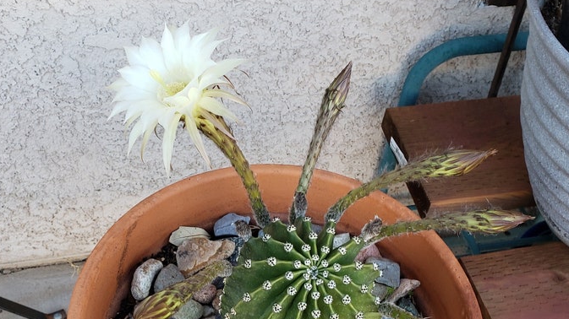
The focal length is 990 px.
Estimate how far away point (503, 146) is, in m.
1.11
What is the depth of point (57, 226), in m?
1.40
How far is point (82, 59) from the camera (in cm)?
115.4
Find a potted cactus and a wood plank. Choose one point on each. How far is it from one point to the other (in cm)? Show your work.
Potted cactus: at (278, 286), depth ≈ 84.3 cm
Wood plank: at (468, 136), depth ≈ 111.3 cm
Difference in the image plane ≈ 27.6 cm
Depth difference = 111.3 - 84.3 = 27.0 cm
Distance = √(difference in the image plane² + depth difference²) = √(27.6² + 27.0²) = 38.6 cm
